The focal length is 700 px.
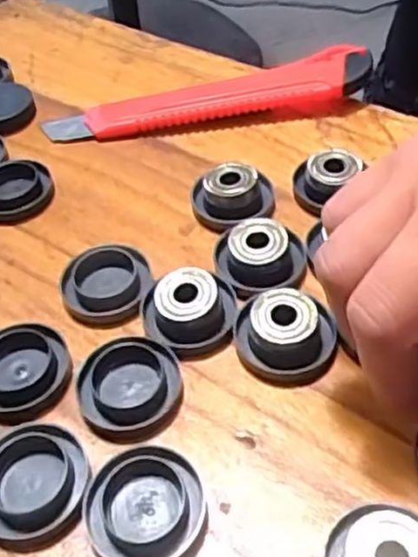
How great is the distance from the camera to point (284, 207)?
28.1 cm

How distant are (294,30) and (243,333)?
118.1cm

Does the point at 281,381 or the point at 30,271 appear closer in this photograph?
the point at 281,381

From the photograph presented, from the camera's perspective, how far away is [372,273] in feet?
0.598

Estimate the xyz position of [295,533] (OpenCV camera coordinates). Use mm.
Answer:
(23, 67, 202)

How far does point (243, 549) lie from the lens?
0.200m

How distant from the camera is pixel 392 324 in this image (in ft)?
0.577

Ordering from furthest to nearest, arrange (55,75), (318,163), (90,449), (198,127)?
(55,75) > (198,127) > (318,163) > (90,449)

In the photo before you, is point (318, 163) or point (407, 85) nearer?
point (318, 163)

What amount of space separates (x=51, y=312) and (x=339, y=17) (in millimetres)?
1225

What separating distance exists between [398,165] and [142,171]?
0.135 metres

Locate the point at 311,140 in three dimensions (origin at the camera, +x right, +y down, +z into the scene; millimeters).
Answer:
(46, -62, 309)

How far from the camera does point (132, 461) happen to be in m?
0.211

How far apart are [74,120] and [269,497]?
0.199 metres

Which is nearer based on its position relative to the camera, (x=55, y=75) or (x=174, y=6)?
(x=55, y=75)

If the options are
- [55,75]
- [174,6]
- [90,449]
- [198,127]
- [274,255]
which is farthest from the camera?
[174,6]

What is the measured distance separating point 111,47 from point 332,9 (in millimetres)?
1061

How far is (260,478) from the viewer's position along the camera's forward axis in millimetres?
212

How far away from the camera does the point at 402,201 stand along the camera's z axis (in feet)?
0.607

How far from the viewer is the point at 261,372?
0.233 metres

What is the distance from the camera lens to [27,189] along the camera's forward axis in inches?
11.49

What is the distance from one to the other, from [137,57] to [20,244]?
0.462 feet

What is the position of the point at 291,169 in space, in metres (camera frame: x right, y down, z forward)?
(0.036, -0.047, 0.299)
